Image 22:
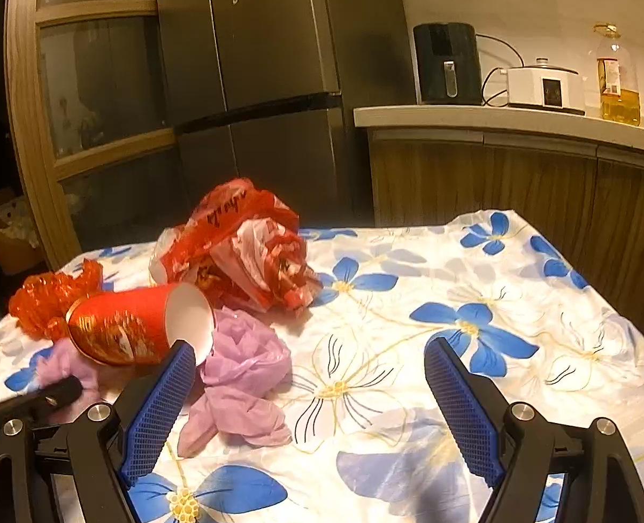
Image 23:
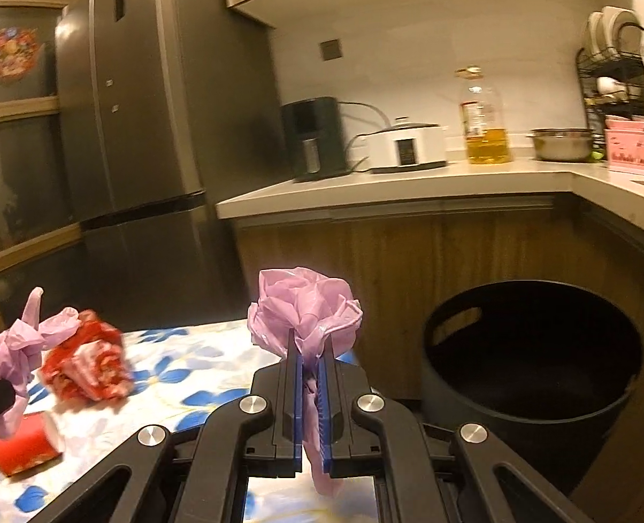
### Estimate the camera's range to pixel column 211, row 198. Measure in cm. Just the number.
95.0

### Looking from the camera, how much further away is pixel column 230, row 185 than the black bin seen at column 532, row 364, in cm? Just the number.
70.0

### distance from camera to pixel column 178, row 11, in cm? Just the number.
73.3

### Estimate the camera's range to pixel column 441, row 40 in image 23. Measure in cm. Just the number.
105.1

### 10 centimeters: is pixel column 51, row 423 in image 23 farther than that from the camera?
yep

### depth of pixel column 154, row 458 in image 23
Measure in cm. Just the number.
5.5

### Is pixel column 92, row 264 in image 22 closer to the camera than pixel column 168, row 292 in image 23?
yep

